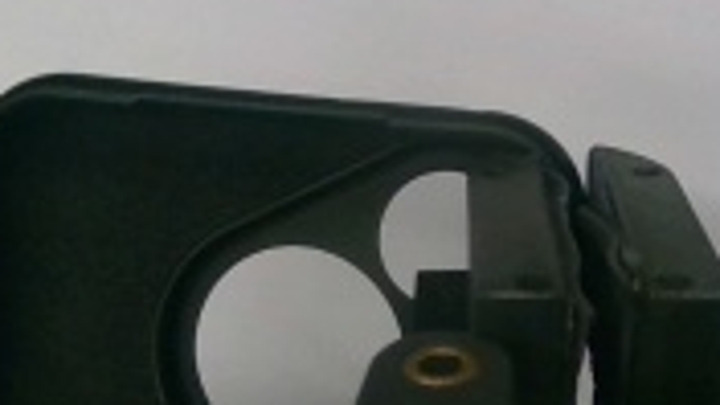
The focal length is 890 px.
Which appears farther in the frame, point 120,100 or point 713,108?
point 713,108

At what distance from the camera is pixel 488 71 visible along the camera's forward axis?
0.204 meters

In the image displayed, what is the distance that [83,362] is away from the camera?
10.5cm

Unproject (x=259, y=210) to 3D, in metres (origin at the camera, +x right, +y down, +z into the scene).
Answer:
(-0.011, 0.001, 0.101)

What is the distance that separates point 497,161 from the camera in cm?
9.5

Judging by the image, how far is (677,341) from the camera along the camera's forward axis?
0.071 metres

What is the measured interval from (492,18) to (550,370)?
150 millimetres

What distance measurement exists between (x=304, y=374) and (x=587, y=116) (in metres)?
0.082

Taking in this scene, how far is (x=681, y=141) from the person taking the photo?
0.184 meters

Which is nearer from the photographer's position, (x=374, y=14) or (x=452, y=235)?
(x=452, y=235)

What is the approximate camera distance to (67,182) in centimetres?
10.3

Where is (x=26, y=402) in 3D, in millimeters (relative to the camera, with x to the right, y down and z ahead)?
(-36, 22, 106)

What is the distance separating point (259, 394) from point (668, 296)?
0.128 m

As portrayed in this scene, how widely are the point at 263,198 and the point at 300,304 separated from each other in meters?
0.094

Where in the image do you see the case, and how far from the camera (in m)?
(71, 272), 0.104 m

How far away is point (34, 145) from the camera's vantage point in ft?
0.339

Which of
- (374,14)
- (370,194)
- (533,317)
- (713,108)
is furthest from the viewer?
(374,14)

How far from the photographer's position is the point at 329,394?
18.2cm
